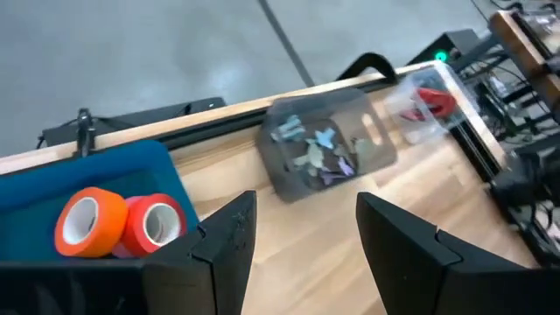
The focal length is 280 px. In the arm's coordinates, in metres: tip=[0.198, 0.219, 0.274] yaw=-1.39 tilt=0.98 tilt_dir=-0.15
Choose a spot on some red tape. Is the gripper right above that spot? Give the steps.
Red tape: pixel (157, 222)
Where the gripper would land: (187, 290)
Gap right in the picture ≈ -0.049 m
Gap up in the picture ≈ 0.055 m
Picture right, in the arm's axes = (cos(yaw), sin(yaw)) = (cos(-1.39), sin(-1.39)) = (0.180, -0.984)
Picture up, in the arm's axes = (-sin(yaw), cos(yaw)) = (0.984, 0.180)
Move = gap right × picture right + gap up × picture up = -0.049 × (0.180, -0.984) + 0.055 × (0.984, 0.180) = (0.045, 0.058) m
Goal = tip + move = (0.198, 0.219) + (0.045, 0.058) = (0.243, 0.277) m
Distance to move = √(0.045² + 0.058²) = 0.073 m
Lined up (within 0.02 m)? 0.073 ≥ 0.02, so no
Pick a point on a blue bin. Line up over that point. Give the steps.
Blue bin: pixel (52, 175)
Where the gripper would land: (187, 290)
Gap right in the picture ≈ -0.149 m
Gap up in the picture ≈ 0.085 m
Picture right, in the arm's axes = (cos(yaw), sin(yaw)) = (cos(-1.39), sin(-1.39)) = (0.180, -0.984)
Picture up, in the arm's axes = (-sin(yaw), cos(yaw)) = (0.984, 0.180)
Move = gap right × picture right + gap up × picture up = -0.149 × (0.180, -0.984) + 0.085 × (0.984, 0.180) = (0.057, 0.162) m
Goal = tip + move = (0.198, 0.219) + (0.057, 0.162) = (0.255, 0.381) m
Distance to move = √(0.057² + 0.162²) = 0.172 m
Lined up before the move (within 0.02 m)? 0.172 ≥ 0.02, so no
